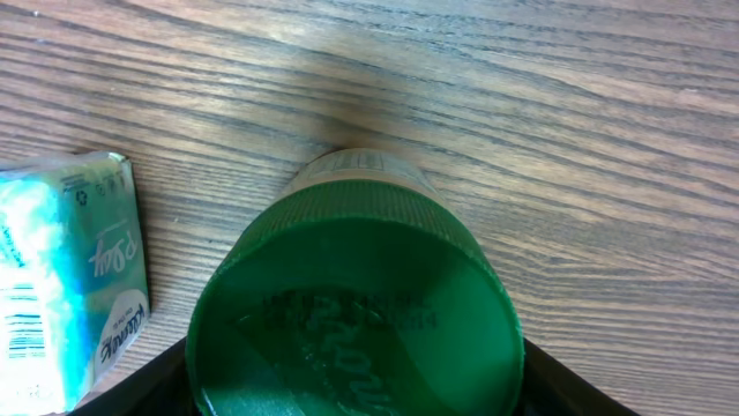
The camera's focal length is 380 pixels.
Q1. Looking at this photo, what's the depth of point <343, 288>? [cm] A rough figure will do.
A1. 7 centimeters.

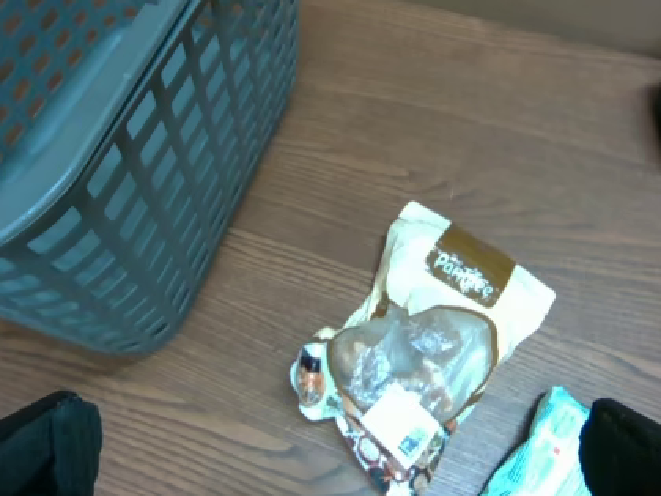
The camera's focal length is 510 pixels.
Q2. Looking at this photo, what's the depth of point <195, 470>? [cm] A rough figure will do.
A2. 40 centimeters.

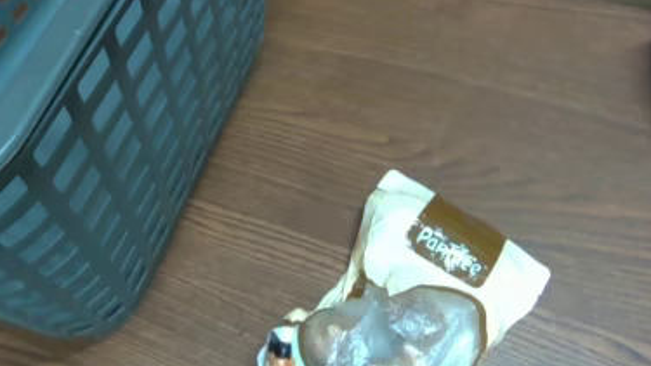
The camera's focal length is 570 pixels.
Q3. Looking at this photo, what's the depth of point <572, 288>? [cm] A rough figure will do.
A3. 45 centimeters.

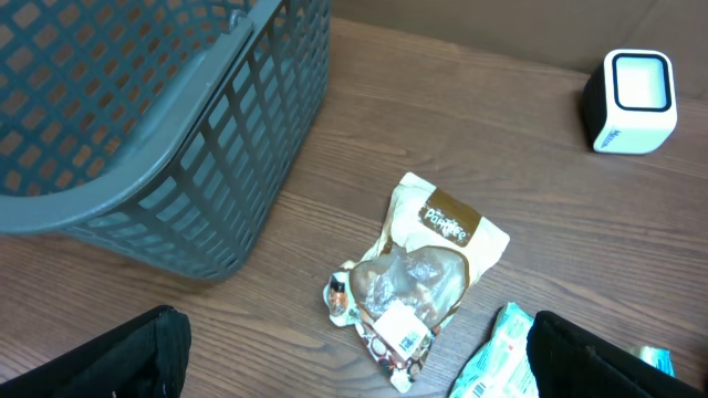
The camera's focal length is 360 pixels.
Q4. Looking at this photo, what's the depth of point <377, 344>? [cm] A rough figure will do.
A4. 38 centimeters.

